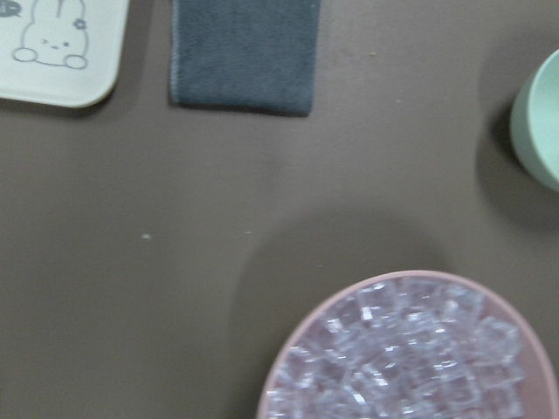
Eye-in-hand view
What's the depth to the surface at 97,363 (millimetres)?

327 millimeters

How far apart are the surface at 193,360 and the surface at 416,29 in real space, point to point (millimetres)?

358 millimeters

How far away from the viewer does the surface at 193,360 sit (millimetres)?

335 millimeters

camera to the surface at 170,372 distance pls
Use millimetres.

333 millimeters

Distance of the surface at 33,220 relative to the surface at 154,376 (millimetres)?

162 millimeters

